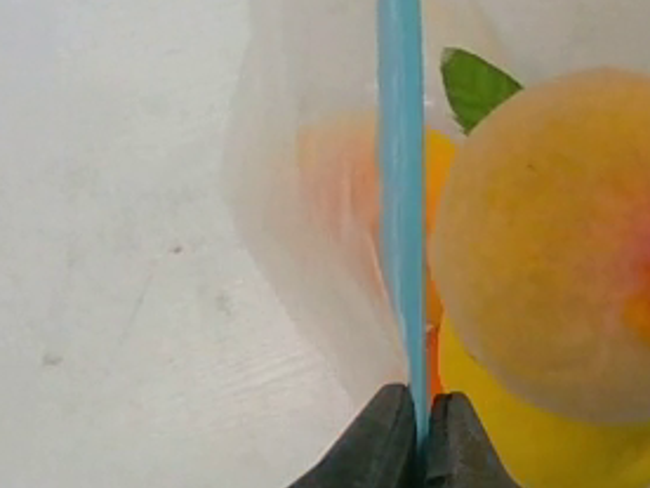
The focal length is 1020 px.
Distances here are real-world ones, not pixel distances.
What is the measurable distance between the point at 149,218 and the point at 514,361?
0.28 metres

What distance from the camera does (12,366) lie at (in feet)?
1.50

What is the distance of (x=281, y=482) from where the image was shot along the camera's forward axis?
1.384ft

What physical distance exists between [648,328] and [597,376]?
0.60 inches

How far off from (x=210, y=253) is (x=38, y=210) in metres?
0.08

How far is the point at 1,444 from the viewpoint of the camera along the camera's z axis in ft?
1.49

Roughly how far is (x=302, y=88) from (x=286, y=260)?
0.07 meters

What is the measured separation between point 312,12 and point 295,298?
122mm

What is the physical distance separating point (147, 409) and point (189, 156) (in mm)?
109

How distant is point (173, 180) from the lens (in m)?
0.45

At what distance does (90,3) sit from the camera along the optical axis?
474 mm

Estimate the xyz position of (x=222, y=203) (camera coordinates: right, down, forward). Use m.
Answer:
(-0.042, -0.017, 0.445)

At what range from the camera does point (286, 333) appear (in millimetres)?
431

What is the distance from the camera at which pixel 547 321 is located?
18.8 cm

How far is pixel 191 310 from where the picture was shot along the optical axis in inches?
17.40

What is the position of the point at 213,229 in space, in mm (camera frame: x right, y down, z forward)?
(-46, -6, 445)

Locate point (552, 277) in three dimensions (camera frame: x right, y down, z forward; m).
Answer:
(0.043, 0.006, 0.187)

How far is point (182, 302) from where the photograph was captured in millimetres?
444
